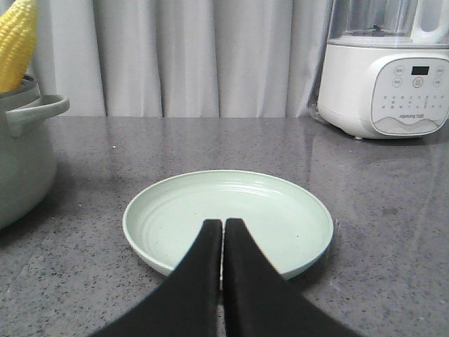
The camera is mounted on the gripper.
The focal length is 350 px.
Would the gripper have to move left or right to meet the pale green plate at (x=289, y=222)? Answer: right
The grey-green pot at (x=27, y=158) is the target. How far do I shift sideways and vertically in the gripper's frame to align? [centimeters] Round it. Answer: 19 left; 5 down
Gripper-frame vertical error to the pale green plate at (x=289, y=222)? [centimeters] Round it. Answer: 12 down
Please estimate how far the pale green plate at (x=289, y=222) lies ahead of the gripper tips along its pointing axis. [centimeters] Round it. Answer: 21
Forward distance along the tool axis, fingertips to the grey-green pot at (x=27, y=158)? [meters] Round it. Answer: 0.22
